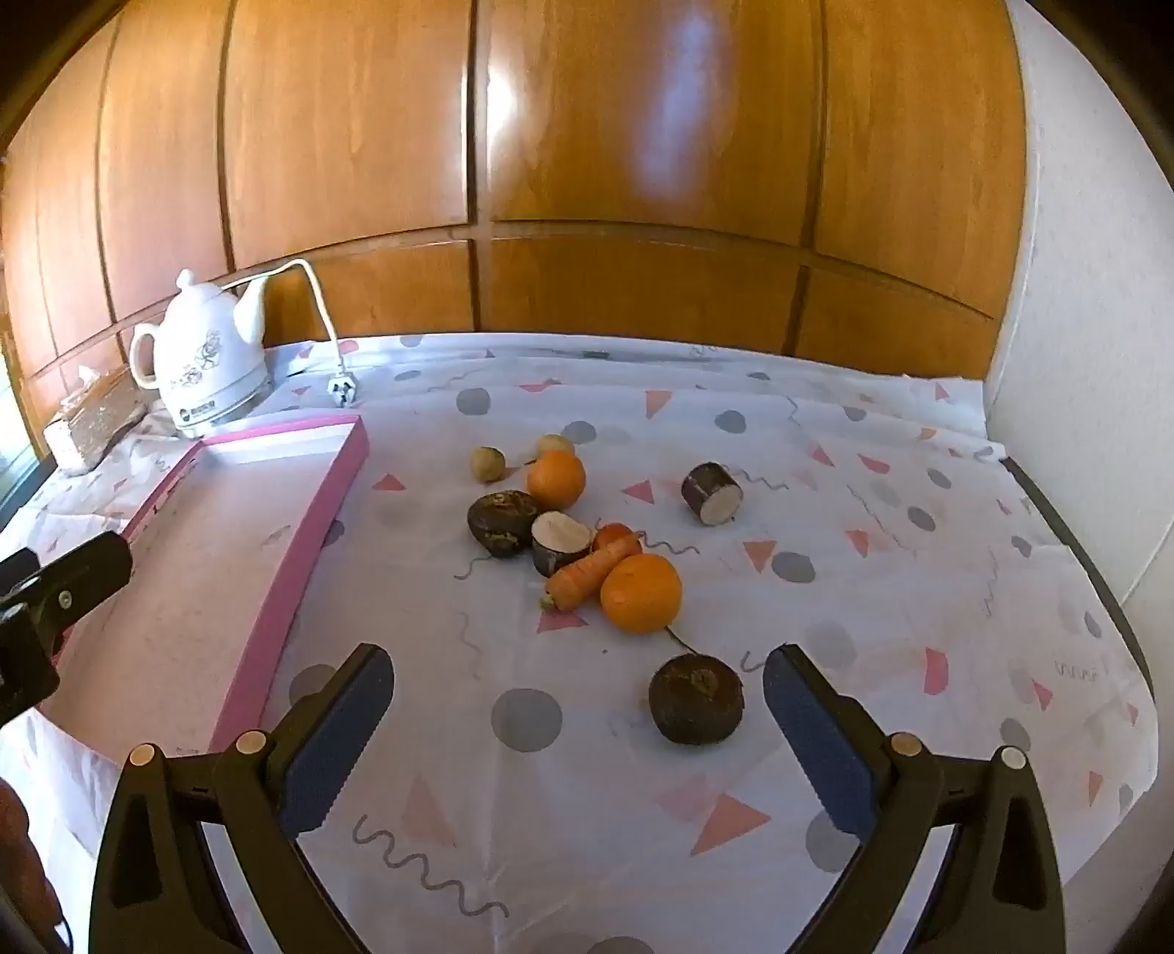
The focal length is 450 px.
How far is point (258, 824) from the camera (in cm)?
4.2
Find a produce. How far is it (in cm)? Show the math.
Pixel: (499, 518)
Opposite edges: (492, 555), (509, 490)
Size in the image = sqrt((509 - 492)^2 + (555 - 490)^2) = 67 px
True size ≈ 3.9 cm
Distance from the camera = focal length * true size / size in the image = 450 * 3.9 / 67 = 26.2 cm
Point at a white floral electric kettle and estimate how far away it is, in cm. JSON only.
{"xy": [210, 376], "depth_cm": 36.1}
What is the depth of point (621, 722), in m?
0.18
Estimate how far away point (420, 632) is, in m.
0.21
